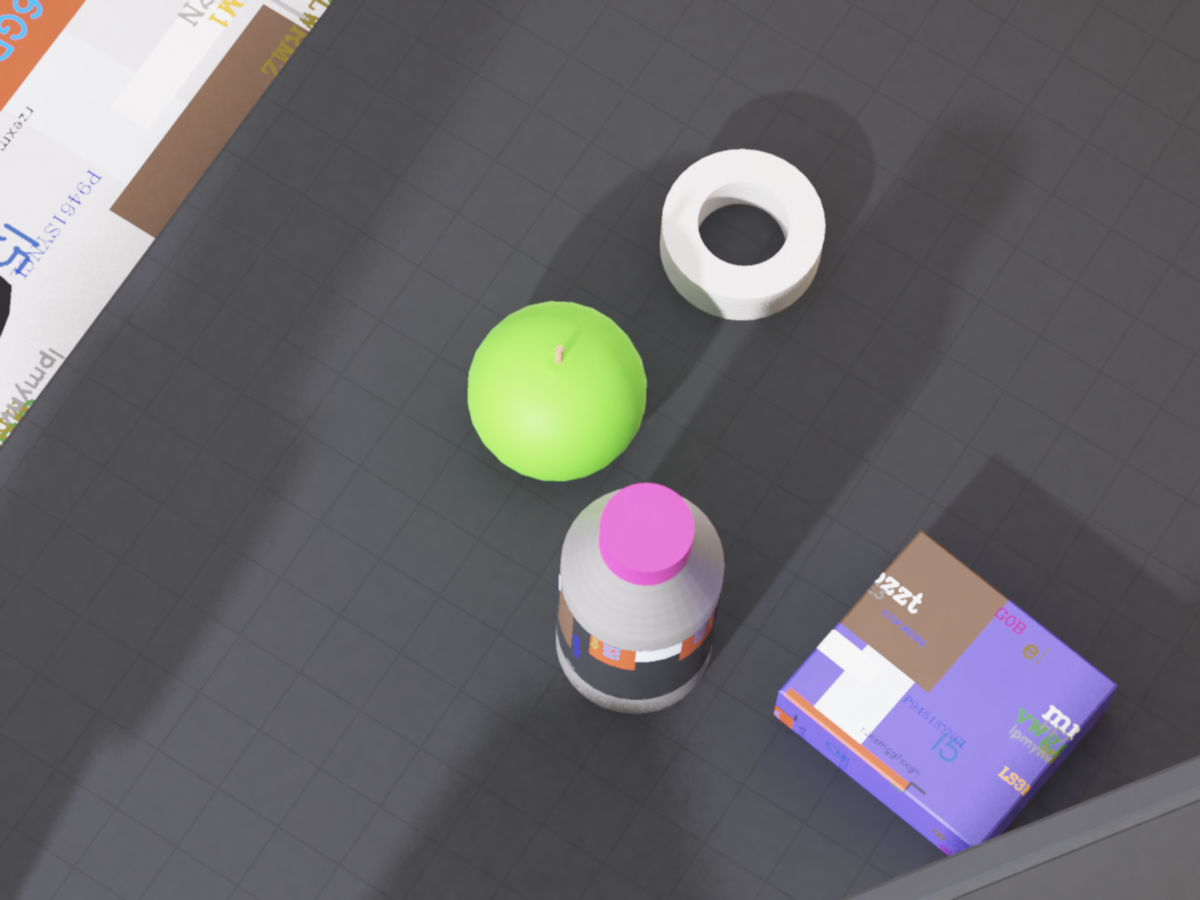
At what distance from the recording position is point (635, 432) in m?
1.62

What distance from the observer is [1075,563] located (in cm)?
163.3

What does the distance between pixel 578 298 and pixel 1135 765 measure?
9.88 inches

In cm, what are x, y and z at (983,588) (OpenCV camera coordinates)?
(12.8, 4.6, 160.0)

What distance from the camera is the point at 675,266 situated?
1.65 metres

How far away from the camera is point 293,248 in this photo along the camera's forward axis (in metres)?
1.67

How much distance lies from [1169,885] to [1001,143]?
1.732 feet

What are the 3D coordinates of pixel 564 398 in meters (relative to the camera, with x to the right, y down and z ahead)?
(-0.012, -0.017, 1.591)

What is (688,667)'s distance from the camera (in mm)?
1582

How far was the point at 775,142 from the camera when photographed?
168.6 centimetres

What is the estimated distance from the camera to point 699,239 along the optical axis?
5.416ft

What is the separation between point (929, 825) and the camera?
1.58 m

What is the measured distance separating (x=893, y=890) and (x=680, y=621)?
0.43m

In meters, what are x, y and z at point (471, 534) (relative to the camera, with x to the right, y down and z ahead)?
(-0.044, 0.029, 1.630)

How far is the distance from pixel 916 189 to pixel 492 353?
0.18 m

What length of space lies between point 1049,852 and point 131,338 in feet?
2.00

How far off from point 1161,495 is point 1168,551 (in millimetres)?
20

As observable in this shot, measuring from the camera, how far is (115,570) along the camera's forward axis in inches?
63.84
